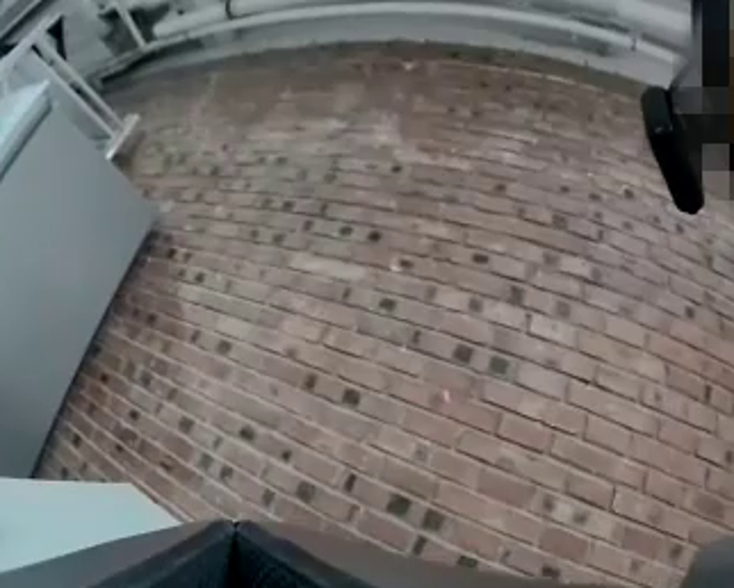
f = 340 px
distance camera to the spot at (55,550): 23.5 cm.
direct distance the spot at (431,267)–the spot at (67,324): 100.7 cm.
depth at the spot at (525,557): 61.2 cm.
